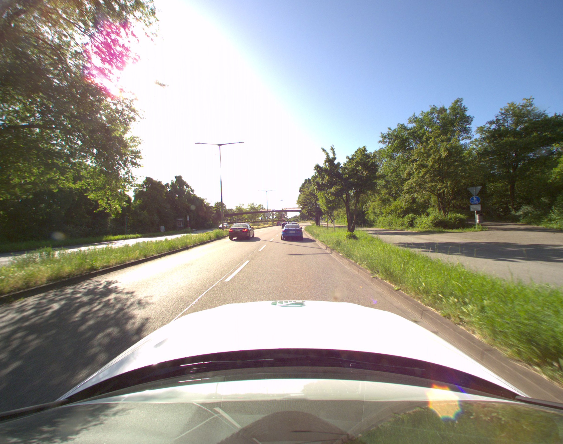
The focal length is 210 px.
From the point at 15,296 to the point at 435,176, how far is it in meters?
23.8

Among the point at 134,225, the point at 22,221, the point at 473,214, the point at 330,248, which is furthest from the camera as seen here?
the point at 134,225

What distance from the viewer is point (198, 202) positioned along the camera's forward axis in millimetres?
58662

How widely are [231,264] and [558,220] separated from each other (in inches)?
998

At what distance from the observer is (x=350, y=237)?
13325mm

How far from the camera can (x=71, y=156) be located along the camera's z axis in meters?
5.25

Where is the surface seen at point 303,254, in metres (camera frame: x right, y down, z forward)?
(0.85, 1.61, 10.07)

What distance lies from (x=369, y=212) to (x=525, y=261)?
30453mm

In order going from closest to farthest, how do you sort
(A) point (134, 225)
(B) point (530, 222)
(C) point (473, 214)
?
(B) point (530, 222), (C) point (473, 214), (A) point (134, 225)

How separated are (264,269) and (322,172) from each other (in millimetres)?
8074

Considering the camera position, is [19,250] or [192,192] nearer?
[19,250]

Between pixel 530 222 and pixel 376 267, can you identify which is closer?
pixel 376 267

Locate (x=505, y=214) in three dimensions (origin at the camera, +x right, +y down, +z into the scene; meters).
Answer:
(26.33, -0.72, 25.16)

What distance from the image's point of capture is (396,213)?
86.6ft

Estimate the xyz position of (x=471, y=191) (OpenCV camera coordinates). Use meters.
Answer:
(26.56, -4.09, 30.16)

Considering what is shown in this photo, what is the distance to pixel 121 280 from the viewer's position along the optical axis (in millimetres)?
5851

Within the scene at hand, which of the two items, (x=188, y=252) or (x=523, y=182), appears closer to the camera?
(x=188, y=252)

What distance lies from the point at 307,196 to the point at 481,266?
3798 cm

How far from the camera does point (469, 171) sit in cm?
1786

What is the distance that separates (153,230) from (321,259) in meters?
43.9

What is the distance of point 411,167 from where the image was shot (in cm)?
1961

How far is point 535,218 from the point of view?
19635 millimetres

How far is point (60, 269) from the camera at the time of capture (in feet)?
19.2
